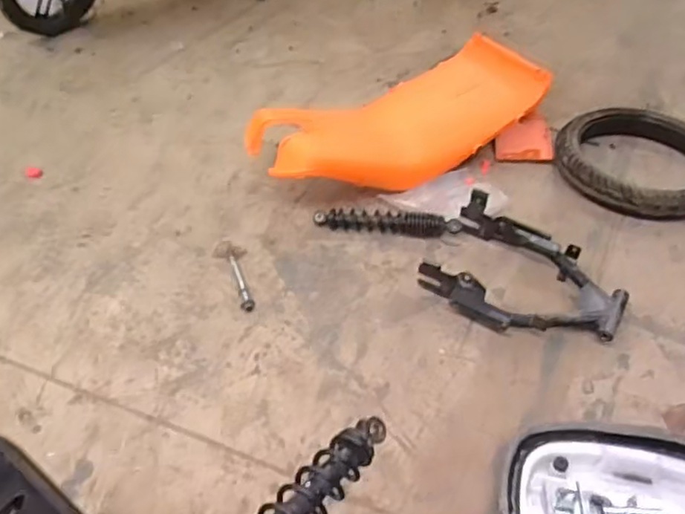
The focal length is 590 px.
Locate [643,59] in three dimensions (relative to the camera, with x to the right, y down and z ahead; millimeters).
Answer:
(901, -590, 1774)

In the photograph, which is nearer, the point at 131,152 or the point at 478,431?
the point at 478,431

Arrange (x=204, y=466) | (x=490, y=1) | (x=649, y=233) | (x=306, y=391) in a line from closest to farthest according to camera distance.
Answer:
(x=204, y=466) → (x=306, y=391) → (x=649, y=233) → (x=490, y=1)

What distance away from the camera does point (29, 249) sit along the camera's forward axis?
1.16 metres

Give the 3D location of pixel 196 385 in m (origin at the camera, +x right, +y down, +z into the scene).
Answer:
(-0.233, 0.206, 0.948)

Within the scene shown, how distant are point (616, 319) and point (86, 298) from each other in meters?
0.93

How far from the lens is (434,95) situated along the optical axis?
1271 mm

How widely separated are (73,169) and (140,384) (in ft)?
2.12

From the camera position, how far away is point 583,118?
1447 millimetres

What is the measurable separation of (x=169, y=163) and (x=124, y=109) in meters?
0.28

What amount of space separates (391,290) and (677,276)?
1.846ft

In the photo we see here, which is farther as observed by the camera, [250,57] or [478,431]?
[250,57]

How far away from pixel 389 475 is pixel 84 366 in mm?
522

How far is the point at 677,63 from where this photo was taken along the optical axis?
1.72 m

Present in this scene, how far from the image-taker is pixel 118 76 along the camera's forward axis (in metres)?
1.65

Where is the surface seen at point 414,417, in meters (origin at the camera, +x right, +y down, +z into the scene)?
(0.111, 0.247, 0.910)

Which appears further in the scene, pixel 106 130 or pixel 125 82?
pixel 125 82

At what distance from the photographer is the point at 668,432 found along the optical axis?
86.7cm

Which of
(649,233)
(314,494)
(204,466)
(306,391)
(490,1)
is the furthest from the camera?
(490,1)

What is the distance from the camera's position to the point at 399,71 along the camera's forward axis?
5.645 feet

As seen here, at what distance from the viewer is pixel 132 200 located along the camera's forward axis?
127.6 centimetres

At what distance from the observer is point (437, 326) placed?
1039 millimetres

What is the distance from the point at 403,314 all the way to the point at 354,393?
0.18 metres
